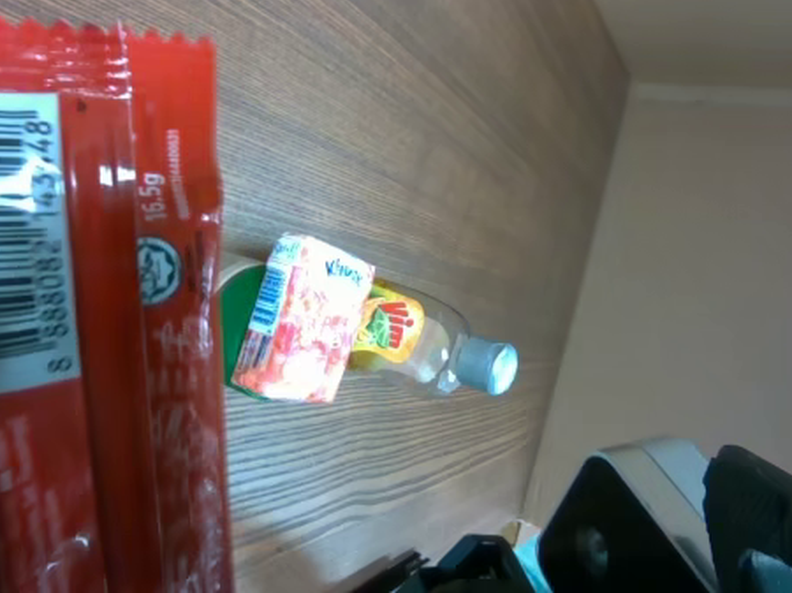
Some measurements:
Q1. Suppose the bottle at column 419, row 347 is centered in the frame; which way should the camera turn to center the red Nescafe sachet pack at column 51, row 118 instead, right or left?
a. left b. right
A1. a

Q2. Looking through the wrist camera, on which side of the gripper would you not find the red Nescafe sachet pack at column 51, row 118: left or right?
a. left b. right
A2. b

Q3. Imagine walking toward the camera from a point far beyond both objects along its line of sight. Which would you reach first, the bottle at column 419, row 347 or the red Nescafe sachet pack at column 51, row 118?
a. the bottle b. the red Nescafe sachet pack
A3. a

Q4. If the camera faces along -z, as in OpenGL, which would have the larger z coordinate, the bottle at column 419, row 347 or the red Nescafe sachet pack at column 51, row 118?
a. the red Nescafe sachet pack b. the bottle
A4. a

